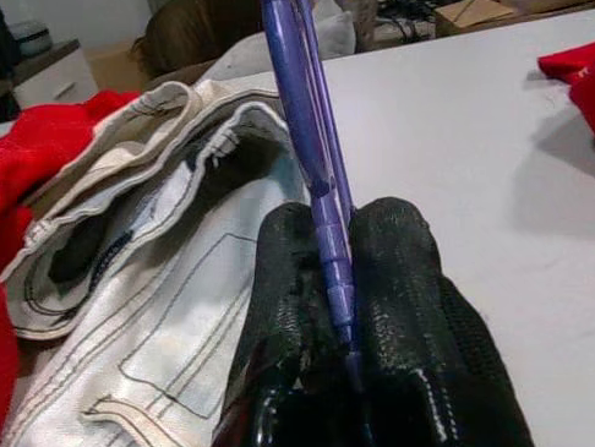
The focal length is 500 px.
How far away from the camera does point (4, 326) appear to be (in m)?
0.176

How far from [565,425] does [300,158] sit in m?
0.168

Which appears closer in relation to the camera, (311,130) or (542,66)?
(311,130)

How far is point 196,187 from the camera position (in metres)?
0.208

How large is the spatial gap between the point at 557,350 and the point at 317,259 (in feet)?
0.581

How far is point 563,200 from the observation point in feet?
0.945

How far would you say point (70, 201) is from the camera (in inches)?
8.57

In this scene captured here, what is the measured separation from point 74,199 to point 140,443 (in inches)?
4.78

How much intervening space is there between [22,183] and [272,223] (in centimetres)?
19.1

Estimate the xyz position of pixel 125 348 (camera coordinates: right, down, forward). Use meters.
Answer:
(-0.056, 0.040, 0.166)

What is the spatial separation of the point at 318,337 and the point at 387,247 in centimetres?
1.7

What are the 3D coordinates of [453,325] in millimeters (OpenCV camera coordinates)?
(20, 13, 63)

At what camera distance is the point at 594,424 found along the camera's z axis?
0.180 metres

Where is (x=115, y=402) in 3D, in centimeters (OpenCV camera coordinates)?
(-5.3, 5.2, 15.1)

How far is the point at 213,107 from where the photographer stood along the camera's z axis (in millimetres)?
210

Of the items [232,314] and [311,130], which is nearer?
[311,130]

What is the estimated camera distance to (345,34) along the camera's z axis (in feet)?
3.688

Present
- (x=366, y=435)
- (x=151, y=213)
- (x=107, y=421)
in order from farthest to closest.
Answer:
(x=151, y=213)
(x=107, y=421)
(x=366, y=435)

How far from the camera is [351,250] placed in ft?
0.253

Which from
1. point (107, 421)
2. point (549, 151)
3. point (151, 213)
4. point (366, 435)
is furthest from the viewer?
point (549, 151)

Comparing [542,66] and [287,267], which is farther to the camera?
[542,66]

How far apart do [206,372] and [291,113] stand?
11.3 cm

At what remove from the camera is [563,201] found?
11.30 inches
